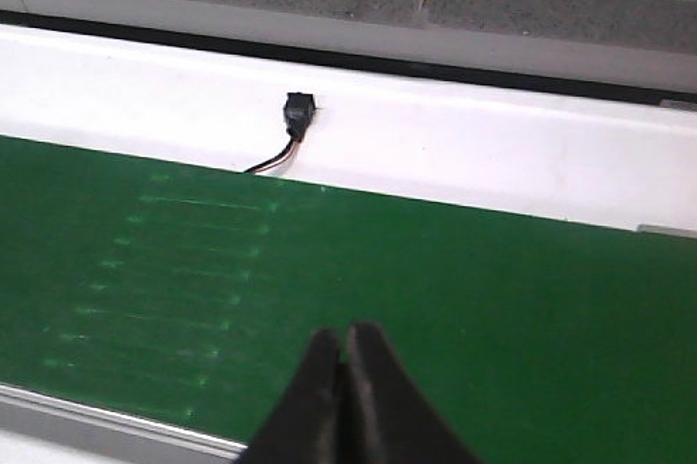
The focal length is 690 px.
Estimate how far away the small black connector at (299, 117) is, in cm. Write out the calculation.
True span ≈ 3.7 cm
Opposite edges: (299, 93), (299, 142)
Apparent span = 142 − 93 = 49 px
Distance = focal length × true span ÷ apparent span = 690 × 3.7 ÷ 49 = 52.1 cm
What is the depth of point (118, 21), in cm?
59.8
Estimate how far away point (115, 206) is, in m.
0.386
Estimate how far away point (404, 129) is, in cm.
50.3
